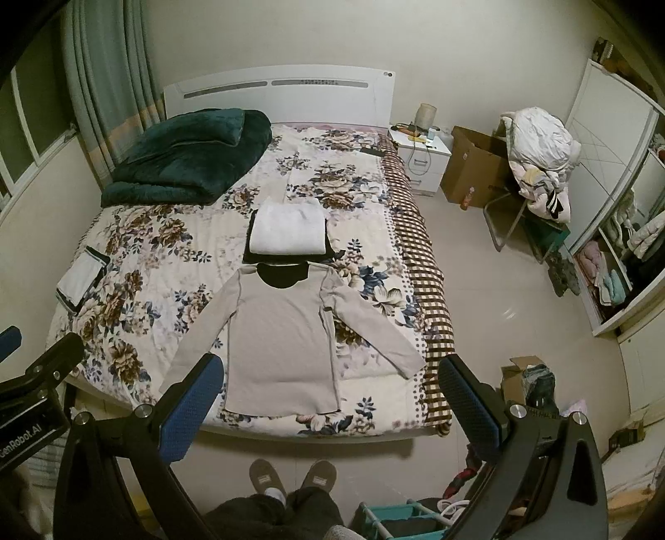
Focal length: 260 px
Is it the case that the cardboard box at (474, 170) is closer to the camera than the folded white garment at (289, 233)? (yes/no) no
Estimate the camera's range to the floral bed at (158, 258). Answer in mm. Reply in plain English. Roughly 792 millimetres from the viewpoint.
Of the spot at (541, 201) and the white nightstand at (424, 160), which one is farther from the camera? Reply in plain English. The white nightstand at (424, 160) is the farther one.
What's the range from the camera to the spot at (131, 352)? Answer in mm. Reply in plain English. Roughly 599 millimetres from the viewpoint.
